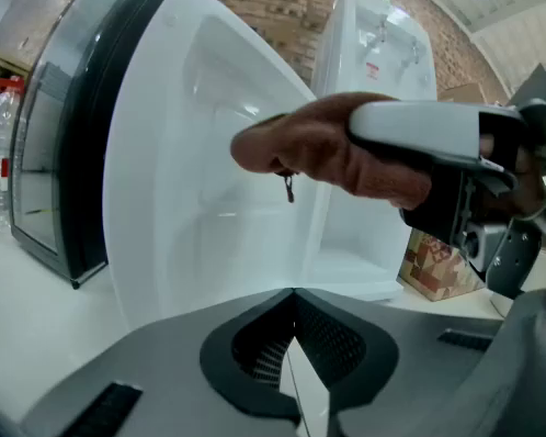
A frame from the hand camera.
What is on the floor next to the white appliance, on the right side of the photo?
A patterned cardboard box is on the floor next to the white appliance.
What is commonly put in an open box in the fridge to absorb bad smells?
Baking soda
Please tell me the depth of the door @ column 208, row 179 as seen from the camera. Measure in centimetres. A rough figure will do.
16
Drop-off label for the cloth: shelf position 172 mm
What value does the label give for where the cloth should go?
172 mm
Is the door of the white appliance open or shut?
Open
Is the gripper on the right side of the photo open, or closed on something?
It is closed on a reddish-brown cloth.
How far is the cloth @ column 314, row 152 from me, looking through this camera, in centimetres? A rough figure will do.
9
